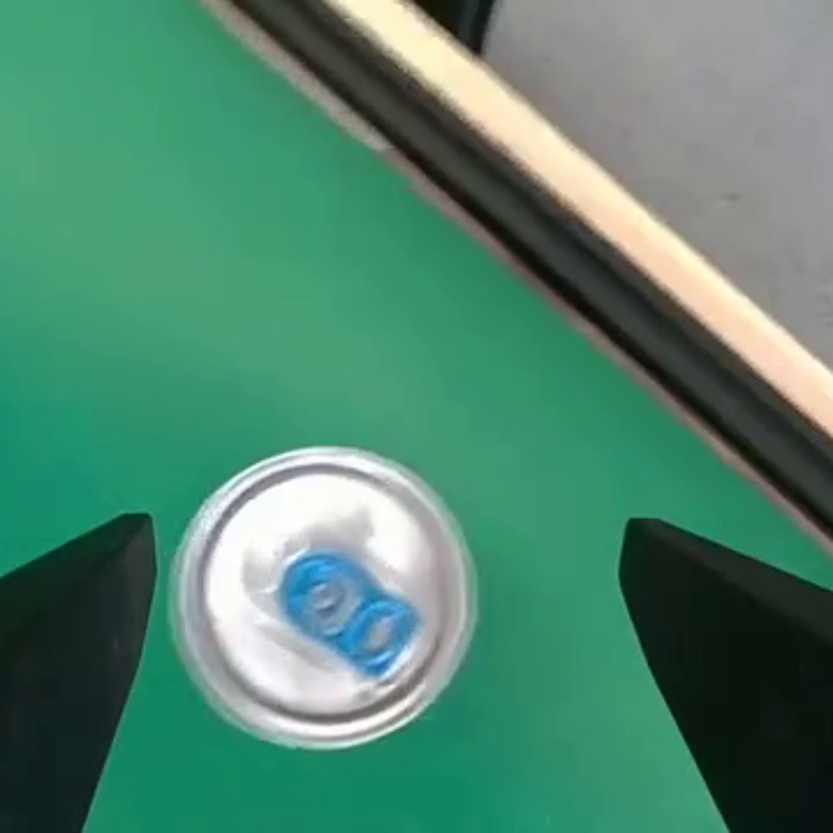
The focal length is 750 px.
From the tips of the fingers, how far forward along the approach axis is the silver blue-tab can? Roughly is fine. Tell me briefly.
15 mm from the fingertips.
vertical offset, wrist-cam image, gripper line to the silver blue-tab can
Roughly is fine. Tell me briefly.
Moving 20 mm down aligns it.
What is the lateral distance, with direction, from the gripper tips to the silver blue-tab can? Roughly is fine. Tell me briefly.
Roughly 10 mm left.
